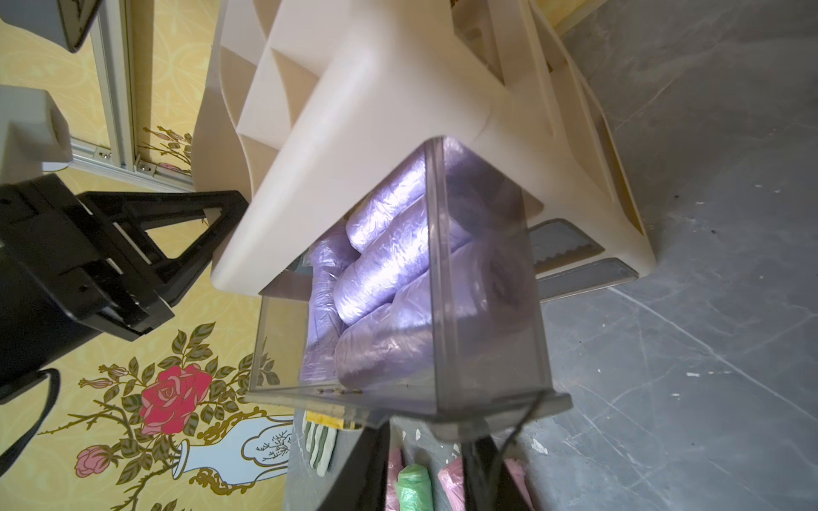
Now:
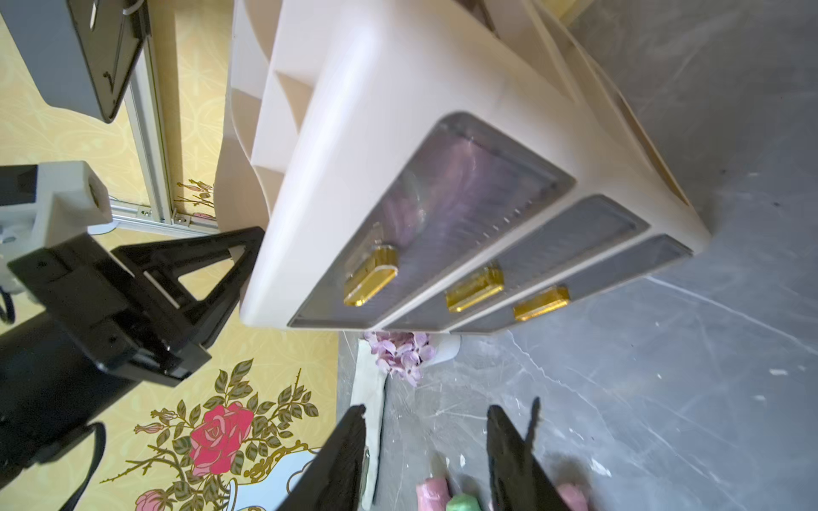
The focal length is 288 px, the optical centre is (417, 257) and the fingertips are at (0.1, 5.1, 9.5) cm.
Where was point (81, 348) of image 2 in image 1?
[47, 293]
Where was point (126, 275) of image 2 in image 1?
[94, 223]
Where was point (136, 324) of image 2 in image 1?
[101, 274]
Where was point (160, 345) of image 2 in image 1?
[128, 299]
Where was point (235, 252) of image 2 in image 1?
[210, 214]
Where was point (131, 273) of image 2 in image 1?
[99, 222]
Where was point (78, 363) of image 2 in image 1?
[33, 306]
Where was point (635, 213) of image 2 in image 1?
[592, 238]
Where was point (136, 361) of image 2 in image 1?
[102, 313]
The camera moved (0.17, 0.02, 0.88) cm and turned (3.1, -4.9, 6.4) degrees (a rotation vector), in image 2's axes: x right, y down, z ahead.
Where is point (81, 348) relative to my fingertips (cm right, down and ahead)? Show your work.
Same point in image 1: (47, 293)
Lens distortion: small
With the camera's turn undone = (47, 293) rotated by (-3.1, 4.9, -6.4) degrees = (109, 341)
Shift in x = 109 - 81 = 28 px
Pixels from centre = 109 - 417 = -308 px
Depth = (focal length * move right - pixels from centre * move ahead) / shift = (288 * 0.17 - (-308) * 0.88) / 28 = (48.96 - (-271.04)) / 28 = 320 / 28 = 11.4 cm
Right of the camera ~ -13.4 cm
Down from the camera ~ 3.4 cm
Offset = (right, down, depth) - fingertips = (-13.4, 3.4, 11.4) - (0.1, 5.1, 9.5) = (-13.5, -1.7, 1.9) cm
Between the fingers? no
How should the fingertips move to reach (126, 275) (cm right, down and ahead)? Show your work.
Same point in image 1: (94, 223)
Lens distortion: small
With the camera's turn undone = (94, 223) rotated by (-3.1, 4.9, -6.4) degrees = (145, 273)
Shift in x = 145 - 126 = 19 px
Pixels from centre = 145 - 417 = -272 px
Depth = (focal length * move right - pixels from centre * move ahead) / shift = (288 * 0.17 - (-272) * 0.88) / 19 = (48.96 - (-239.36)) / 19 = 288.32 / 19 = 15.2 cm
Right of the camera ~ -15.5 cm
Down from the camera ~ 0.9 cm
Offset = (right, down, depth) - fingertips = (-15.5, 0.9, 15.2) - (0.1, 5.1, 9.5) = (-15.6, -4.2, 5.7) cm
Between the fingers? no
